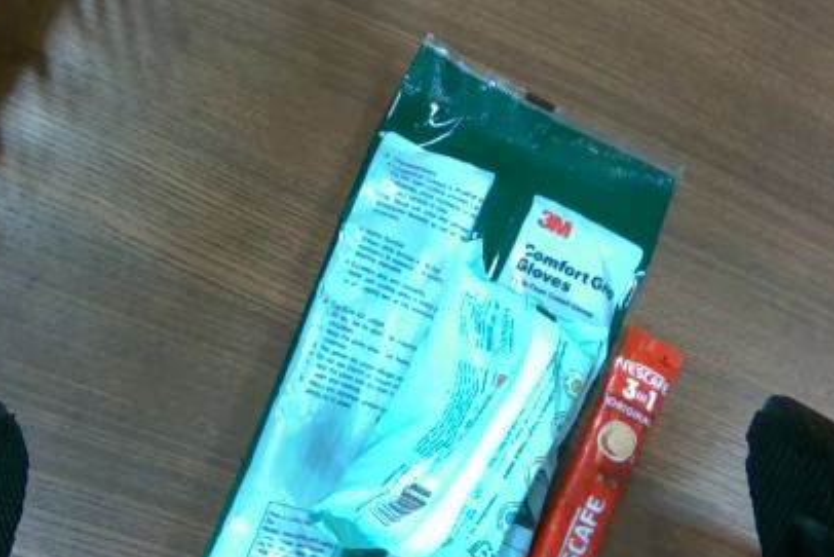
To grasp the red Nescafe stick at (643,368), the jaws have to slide right.
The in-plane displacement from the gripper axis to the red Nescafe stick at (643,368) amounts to 0.11 meters right and 0.13 meters down.
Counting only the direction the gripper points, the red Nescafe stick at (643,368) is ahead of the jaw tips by 0.17 meters.
